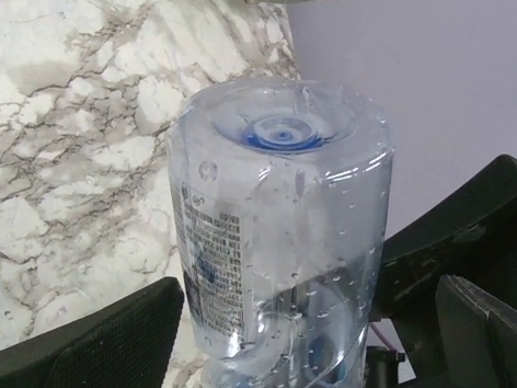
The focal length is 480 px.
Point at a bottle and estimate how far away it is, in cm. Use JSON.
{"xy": [279, 143], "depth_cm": 10.8}
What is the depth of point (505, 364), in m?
0.095
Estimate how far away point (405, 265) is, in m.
0.202
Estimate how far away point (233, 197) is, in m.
0.103
